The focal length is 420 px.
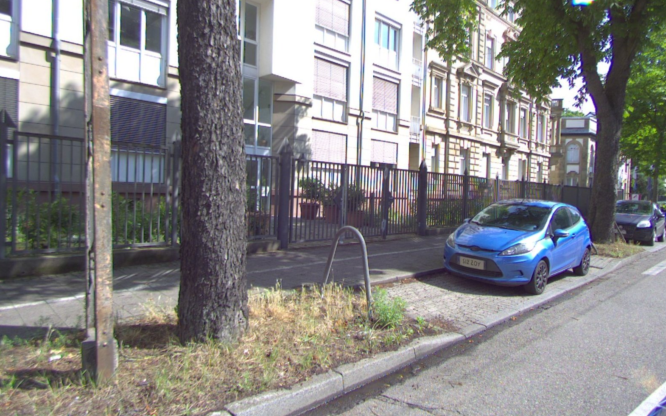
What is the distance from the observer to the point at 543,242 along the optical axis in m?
6.88

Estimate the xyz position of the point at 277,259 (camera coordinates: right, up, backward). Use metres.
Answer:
(-1.06, -0.94, -8.01)

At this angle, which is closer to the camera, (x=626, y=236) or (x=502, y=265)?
(x=502, y=265)

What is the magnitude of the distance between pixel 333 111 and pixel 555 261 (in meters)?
12.9

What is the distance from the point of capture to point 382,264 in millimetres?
7925

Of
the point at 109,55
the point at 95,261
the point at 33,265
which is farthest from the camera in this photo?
the point at 95,261

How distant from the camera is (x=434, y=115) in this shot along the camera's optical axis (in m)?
23.8

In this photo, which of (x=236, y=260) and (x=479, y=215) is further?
(x=479, y=215)

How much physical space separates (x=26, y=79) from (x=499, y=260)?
1190 centimetres

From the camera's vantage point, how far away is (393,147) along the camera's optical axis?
21363mm

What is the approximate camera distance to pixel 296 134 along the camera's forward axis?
1687 cm

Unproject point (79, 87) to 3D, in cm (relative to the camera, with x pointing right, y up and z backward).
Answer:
(-699, 318, -1150)

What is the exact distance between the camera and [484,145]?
28005 mm

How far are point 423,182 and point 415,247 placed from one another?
10.4 feet

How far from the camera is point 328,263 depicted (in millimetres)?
7814

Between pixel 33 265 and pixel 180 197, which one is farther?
pixel 180 197

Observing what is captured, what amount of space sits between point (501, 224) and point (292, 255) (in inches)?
155

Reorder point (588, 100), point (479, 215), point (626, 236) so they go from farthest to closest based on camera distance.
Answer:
point (626, 236) > point (588, 100) > point (479, 215)

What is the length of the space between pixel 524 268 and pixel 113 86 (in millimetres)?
6119

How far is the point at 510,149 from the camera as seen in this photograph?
101 ft

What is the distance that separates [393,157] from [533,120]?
1780 cm

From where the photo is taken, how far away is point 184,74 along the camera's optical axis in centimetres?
344

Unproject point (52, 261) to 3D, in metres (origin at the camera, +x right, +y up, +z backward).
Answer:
(-4.13, -0.76, -6.21)
